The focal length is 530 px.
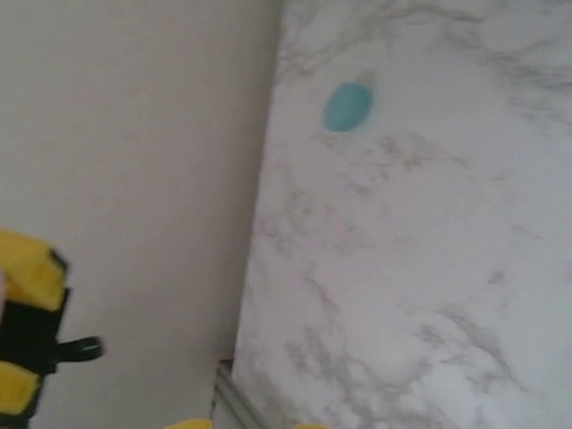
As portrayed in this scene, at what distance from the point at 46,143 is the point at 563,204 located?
0.638 m

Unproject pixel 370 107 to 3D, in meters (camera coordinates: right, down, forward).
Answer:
(0.085, -0.109, 0.551)

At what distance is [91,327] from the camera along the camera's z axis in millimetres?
775

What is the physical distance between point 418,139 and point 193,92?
43.2 centimetres

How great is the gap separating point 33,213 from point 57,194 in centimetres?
4.2

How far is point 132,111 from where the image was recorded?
76.5 centimetres

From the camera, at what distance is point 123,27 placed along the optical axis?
0.746m

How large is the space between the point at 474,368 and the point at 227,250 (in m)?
0.525

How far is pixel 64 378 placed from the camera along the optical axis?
765 mm

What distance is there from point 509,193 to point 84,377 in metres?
0.666

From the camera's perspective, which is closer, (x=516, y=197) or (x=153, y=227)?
(x=516, y=197)

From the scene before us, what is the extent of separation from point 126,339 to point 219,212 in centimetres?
24.7

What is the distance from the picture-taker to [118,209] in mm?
771

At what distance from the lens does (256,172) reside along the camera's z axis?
86.5 centimetres

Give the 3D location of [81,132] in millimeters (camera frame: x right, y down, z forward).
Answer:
(-291, -116, 737)

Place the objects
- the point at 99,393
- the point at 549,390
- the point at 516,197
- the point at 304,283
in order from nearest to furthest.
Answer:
the point at 549,390 → the point at 516,197 → the point at 304,283 → the point at 99,393

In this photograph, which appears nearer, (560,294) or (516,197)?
(560,294)

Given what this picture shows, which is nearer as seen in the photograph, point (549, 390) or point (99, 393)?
point (549, 390)

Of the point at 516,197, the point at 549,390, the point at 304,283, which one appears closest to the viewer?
the point at 549,390

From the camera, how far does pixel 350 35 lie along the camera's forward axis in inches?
23.81

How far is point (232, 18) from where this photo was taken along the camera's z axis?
2.675 ft

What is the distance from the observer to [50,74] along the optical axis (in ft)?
2.329

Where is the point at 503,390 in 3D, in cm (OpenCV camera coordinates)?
(14.9, 12.1, 36.6)
